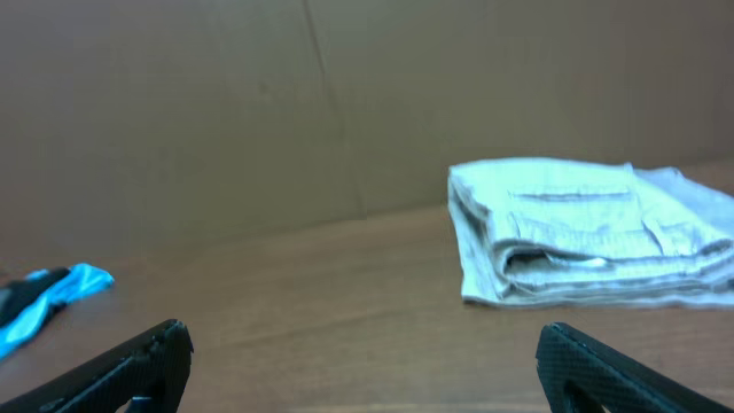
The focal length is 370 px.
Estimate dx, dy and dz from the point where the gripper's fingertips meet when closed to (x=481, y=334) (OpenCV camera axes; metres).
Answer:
(0.114, 0.090, 0.264)

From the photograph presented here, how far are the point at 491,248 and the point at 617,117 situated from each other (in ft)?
1.192

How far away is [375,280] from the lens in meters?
0.482

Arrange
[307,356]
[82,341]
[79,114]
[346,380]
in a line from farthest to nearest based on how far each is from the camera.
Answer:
[79,114], [82,341], [307,356], [346,380]

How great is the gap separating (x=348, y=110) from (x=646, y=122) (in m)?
0.463

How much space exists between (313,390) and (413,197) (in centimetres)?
38.2

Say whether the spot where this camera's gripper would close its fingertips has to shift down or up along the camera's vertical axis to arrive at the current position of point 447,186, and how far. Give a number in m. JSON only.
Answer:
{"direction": "up", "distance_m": 0.064}

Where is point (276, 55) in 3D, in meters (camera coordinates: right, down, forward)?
(-0.132, -0.226, 0.563)

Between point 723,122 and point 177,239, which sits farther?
point 177,239

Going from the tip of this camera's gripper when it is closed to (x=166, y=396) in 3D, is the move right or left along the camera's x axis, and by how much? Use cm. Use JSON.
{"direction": "left", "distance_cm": 4.5}

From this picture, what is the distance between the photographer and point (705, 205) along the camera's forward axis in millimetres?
390

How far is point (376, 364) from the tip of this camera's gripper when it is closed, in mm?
285

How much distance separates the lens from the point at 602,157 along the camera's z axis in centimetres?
59.7

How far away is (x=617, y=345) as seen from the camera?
0.311 m

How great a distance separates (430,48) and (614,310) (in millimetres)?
410

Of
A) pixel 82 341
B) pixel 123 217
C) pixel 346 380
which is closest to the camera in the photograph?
pixel 346 380

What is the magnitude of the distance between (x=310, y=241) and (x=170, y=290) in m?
0.231

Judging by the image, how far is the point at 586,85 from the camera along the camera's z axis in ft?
1.820

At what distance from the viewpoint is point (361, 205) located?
66.3 cm

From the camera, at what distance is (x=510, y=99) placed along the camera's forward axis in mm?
570

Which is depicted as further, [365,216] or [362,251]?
[365,216]

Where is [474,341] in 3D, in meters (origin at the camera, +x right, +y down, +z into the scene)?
(0.105, 0.130, 0.353)

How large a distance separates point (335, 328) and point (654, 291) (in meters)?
0.316

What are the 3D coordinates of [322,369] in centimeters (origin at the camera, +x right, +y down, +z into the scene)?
(-4.0, 16.2, 36.3)

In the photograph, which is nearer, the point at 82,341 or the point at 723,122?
the point at 82,341

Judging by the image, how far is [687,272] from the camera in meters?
0.341

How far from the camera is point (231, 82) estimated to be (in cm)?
58.3
